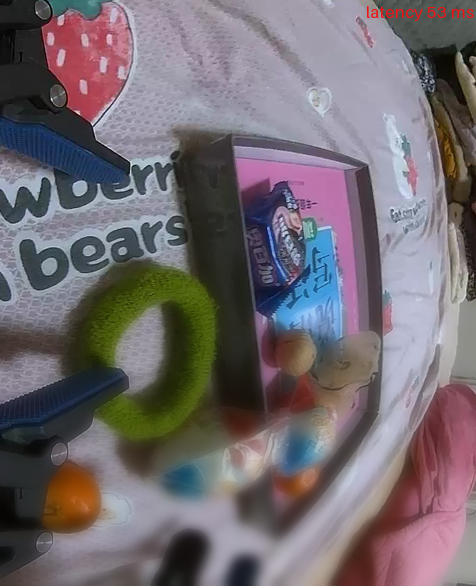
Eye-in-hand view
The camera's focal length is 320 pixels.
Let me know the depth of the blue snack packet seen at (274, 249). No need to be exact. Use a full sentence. The blue snack packet seen at (274, 249) is at a depth of 18 centimetres.
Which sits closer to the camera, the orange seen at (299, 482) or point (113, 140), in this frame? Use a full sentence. Comparing how far the orange seen at (299, 482) and point (113, 140) are from the camera, the nearer is point (113, 140).
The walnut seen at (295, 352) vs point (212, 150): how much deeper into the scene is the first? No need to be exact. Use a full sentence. From the viewpoint, the walnut seen at (295, 352) is farther than point (212, 150) by approximately 5 centimetres.
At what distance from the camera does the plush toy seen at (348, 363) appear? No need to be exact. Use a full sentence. The image puts the plush toy seen at (348, 363) at a depth of 24 centimetres.
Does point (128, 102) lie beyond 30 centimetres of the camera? no
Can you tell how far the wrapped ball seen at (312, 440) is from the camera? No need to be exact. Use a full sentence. From the lens, the wrapped ball seen at (312, 440) is about 20 centimetres away.
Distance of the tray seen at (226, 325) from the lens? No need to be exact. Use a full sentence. The tray seen at (226, 325) appears at a camera distance of 18 centimetres.
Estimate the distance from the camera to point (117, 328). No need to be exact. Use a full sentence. The estimated depth of point (117, 328) from the camera is 13 centimetres.
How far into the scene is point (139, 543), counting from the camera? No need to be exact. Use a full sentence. From the lens, point (139, 543) is about 15 centimetres away.
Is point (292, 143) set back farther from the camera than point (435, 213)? no
